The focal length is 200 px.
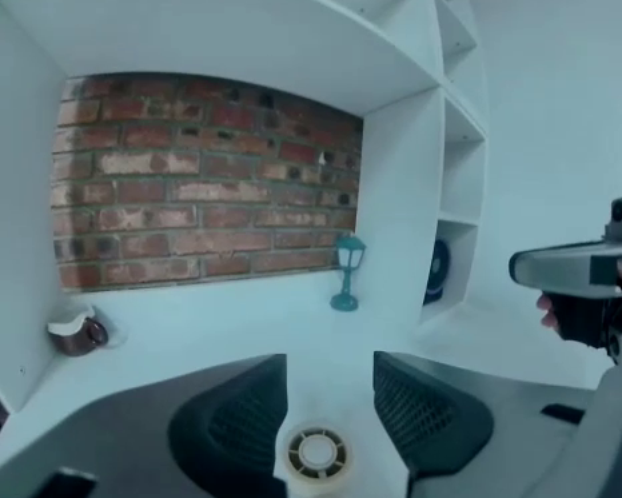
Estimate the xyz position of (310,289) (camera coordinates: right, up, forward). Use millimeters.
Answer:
(-3, -106, 527)

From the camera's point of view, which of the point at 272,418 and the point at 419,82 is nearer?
the point at 272,418

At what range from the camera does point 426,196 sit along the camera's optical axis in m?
0.359

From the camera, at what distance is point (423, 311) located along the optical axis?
1.555 feet

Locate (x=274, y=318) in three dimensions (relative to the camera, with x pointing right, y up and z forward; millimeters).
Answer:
(-87, -162, 456)

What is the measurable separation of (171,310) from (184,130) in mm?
398

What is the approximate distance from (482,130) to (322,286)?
0.635 m

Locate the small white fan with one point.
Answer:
[317, 454]

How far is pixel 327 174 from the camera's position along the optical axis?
1.931ft

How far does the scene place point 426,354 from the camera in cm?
33.0

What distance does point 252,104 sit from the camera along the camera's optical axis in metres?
0.447

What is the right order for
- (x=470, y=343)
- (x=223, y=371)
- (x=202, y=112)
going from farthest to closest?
(x=202, y=112)
(x=470, y=343)
(x=223, y=371)

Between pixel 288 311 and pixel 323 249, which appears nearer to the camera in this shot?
pixel 288 311

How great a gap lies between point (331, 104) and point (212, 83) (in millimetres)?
298

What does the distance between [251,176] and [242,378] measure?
19.59 inches

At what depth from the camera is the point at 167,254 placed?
43.1 cm

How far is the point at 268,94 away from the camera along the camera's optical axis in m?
0.457

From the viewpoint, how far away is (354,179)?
0.637 metres
